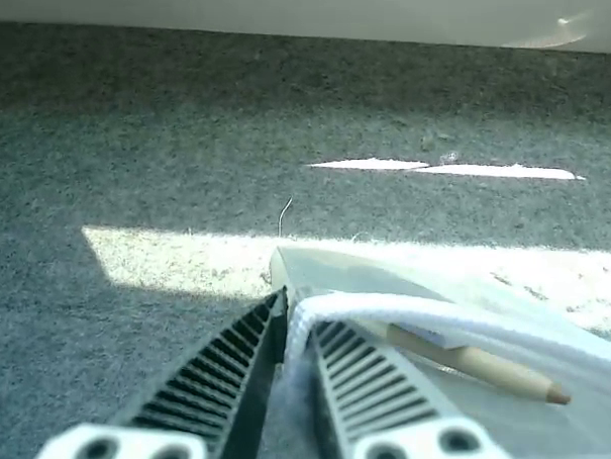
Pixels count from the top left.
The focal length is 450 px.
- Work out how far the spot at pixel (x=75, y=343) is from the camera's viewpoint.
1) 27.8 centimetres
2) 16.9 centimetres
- 1
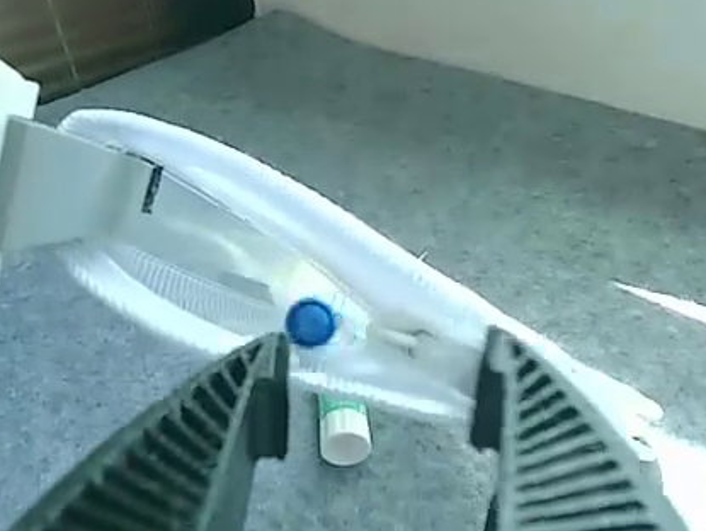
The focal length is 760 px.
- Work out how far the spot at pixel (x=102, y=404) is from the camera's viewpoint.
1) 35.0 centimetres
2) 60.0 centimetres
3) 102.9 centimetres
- 1
